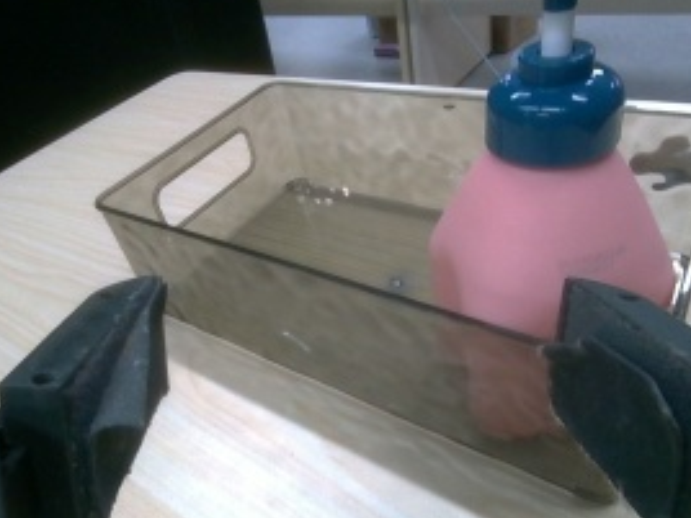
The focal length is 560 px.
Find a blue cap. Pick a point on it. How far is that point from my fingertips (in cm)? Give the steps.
Where the fingertips would meet: at (350, 303), depth ≈ 11.2 cm
Blue cap: at (558, 96), depth ≈ 15.2 cm
Ahead = object depth - fingertip depth = 15.2 - 11.2 = 4.0 cm
Right of the fingertips ≈ 6.0 cm
Down from the fingertips ≈ -5.4 cm
Distance = sqrt(ahead^2 + right^2 + down^2) = sqrt(4.0^2 + 6.0^2 + (-5.4)^2) = 9.0 cm
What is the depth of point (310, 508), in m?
0.22
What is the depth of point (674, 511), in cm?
7.2
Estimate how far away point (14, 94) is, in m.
1.05
